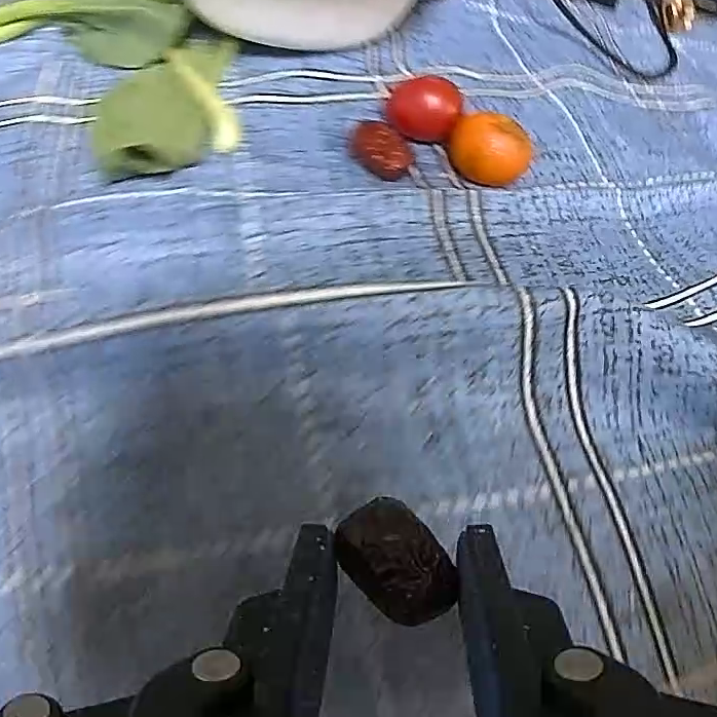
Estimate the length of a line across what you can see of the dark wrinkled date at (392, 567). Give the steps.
Real size ≈ 1.7 cm
Edge pixels: (362, 593), (432, 534)
Size in the image = √((432 − 362)² + (593 − 534)²) = 92 px
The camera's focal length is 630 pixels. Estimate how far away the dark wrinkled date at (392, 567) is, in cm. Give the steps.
Depth = focal length × real size / size in the image = 630 × 1.7 / 92 = 11.6 cm
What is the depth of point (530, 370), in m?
0.194
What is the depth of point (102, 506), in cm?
15.5
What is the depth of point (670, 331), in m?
0.190
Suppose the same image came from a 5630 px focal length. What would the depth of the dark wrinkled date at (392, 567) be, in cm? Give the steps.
Depth = focal length × real size / size in the image = 5630 × 1.7 / 92 = 104.0 cm
